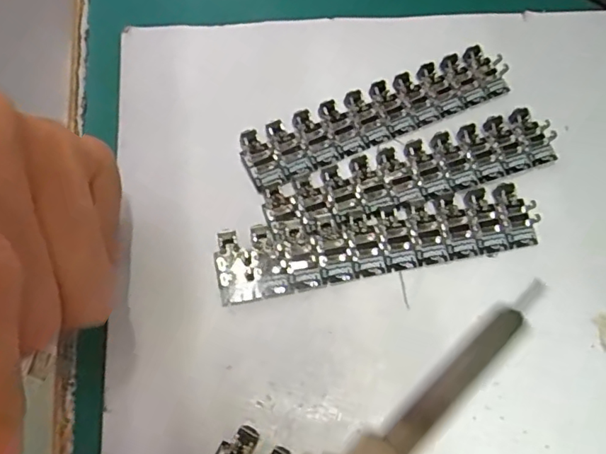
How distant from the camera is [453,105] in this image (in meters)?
0.22

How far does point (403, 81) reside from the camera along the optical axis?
0.714 feet

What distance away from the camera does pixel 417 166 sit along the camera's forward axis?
0.20 m

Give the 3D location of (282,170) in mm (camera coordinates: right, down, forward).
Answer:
(-7, -21, 201)

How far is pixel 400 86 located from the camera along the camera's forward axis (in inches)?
8.57

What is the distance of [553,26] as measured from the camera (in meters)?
0.25

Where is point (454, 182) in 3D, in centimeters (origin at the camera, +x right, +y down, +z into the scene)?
(5.5, -1.6, 20.2)

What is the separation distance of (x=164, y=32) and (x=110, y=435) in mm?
157

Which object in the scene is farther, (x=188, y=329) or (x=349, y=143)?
(x=349, y=143)

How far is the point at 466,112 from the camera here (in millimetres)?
217

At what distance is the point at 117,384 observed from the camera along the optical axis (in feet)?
0.55

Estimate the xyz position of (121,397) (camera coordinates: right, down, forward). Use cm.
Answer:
(-5.4, 5.1, 16.6)

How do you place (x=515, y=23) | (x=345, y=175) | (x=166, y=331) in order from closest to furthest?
(x=166, y=331), (x=345, y=175), (x=515, y=23)

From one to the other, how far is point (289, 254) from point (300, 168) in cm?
3.5

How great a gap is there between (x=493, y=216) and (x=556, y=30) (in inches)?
4.43

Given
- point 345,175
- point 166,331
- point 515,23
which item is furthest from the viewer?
point 515,23

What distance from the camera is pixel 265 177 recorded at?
0.655ft

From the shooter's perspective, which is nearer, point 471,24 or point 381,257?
point 381,257

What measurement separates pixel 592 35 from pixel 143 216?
0.21 m

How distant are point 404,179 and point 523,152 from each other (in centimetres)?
4.8

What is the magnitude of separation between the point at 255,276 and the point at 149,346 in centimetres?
4.0

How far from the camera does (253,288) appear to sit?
0.18 m

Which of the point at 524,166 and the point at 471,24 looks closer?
the point at 524,166
